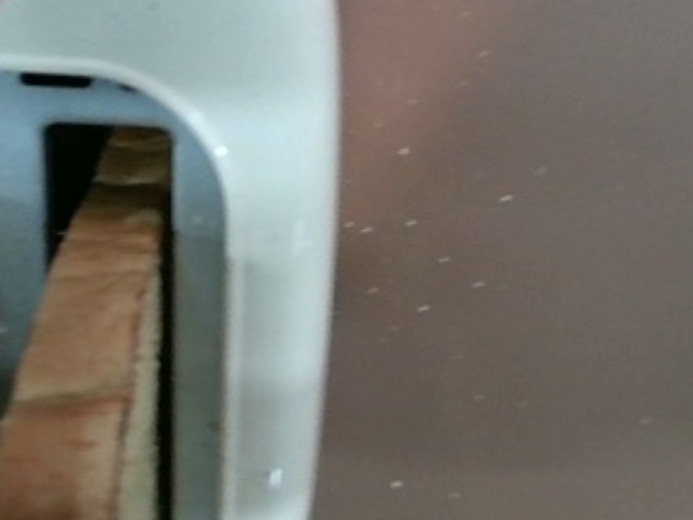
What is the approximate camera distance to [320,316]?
0.665 ft

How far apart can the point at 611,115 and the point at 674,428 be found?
142 mm

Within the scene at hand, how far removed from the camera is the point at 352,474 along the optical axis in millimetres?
409

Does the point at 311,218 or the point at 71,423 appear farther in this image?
the point at 311,218

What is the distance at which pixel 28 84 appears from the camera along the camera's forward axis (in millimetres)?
172

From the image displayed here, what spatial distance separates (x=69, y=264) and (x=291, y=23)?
6.0 cm

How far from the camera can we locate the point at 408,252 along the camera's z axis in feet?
1.207

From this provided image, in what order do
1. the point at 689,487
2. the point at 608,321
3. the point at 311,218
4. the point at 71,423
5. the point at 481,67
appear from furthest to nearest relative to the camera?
1. the point at 689,487
2. the point at 608,321
3. the point at 481,67
4. the point at 311,218
5. the point at 71,423

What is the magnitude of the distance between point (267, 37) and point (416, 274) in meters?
0.212

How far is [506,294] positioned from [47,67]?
0.246 meters

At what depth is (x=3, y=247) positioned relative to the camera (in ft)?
0.612

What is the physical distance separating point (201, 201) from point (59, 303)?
3.6 centimetres

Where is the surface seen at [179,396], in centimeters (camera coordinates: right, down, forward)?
(-3.6, 2.9, 20.4)

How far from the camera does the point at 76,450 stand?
0.452ft

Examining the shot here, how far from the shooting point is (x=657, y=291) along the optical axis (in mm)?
382

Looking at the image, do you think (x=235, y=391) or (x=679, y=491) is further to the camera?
(x=679, y=491)

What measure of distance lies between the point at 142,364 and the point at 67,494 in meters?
0.032

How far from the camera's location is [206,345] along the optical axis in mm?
197

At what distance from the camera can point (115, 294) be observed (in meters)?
0.164

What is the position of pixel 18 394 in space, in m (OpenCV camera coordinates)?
(-0.051, 0.021, 0.144)

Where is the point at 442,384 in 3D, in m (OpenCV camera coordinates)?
(0.039, 0.050, 0.394)

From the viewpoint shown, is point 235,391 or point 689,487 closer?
point 235,391

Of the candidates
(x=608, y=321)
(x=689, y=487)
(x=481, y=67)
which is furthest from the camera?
(x=689, y=487)
